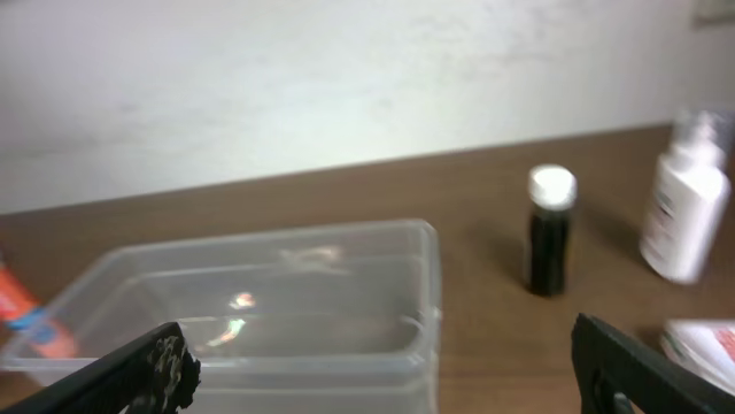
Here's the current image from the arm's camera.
the white cap seen at (552, 182) width estimate: 0.034 m.
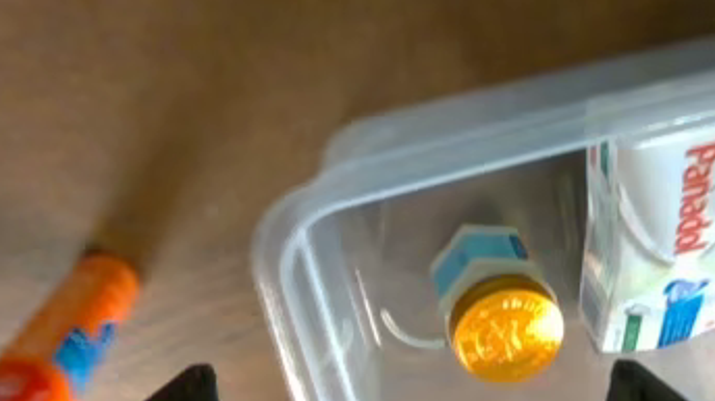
the gold lid seen at (508, 325) width estimate: 0.039 m.
